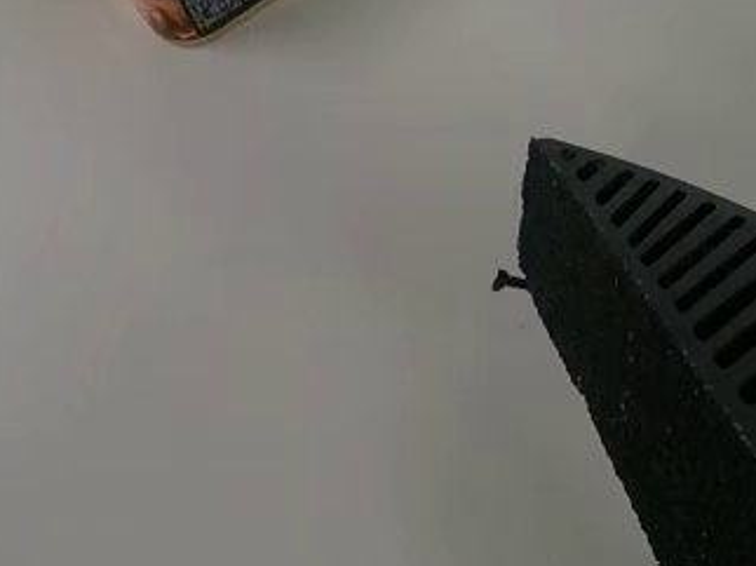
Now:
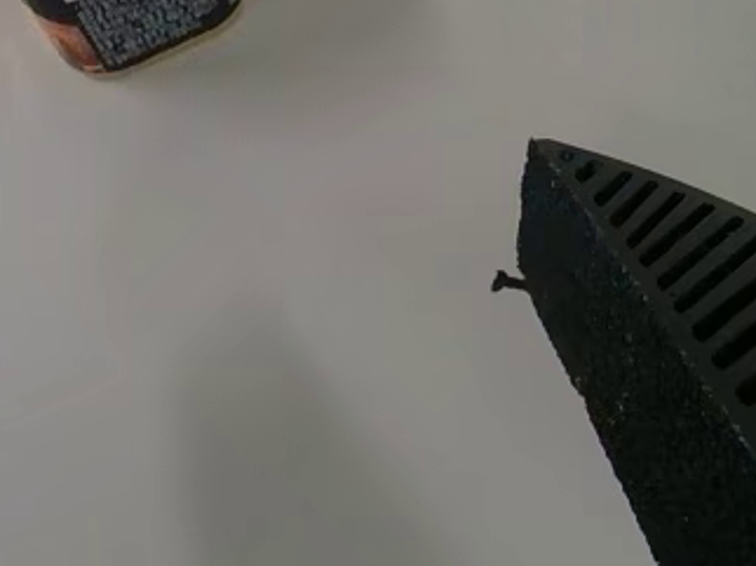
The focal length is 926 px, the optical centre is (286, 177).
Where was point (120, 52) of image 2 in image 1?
[208, 16]
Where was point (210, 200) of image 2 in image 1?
[296, 113]
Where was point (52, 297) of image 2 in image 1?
[184, 207]
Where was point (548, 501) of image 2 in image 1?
hidden
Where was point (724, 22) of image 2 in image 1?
out of view
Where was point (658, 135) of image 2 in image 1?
out of view
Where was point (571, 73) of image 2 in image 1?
out of view
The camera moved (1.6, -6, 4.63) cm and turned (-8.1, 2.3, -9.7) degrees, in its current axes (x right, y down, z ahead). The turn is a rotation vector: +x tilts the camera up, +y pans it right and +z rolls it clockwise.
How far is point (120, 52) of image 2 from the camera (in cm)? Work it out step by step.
Same point in image 1: (208, 16)
Lens distortion: small
Without the rotation = (208, 16) rotated by (8.1, -2.3, 9.7) degrees = (208, -138)
Shift in y = -138 - 52 = -190 px
Pixels from centre = -138 - 177 = -315 px
Depth = (focal length · move down - pixels from centre · move ahead) / shift = (926 · (-6) - (-315) · 4.63) / (-190) = (-5556 - (-1458.45)) / (-190) = -4097.55 / (-190) = 21.6 cm
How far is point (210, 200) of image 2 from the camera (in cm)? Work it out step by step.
Same point in image 1: (296, 113)
Lens distortion: small
Without the rotation = (296, 113) rotated by (8.1, -2.3, 9.7) degrees = (281, -21)
Shift in y = -21 - 200 = -221 px
Pixels from centre = -21 - 177 = -198 px
Depth = (focal length · move down - pixels from centre · move ahead) / shift = (926 · (-6) - (-198) · 4.63) / (-221) = (-5556 - (-916.74)) / (-221) = -4639.26 / (-221) = 21.0 cm
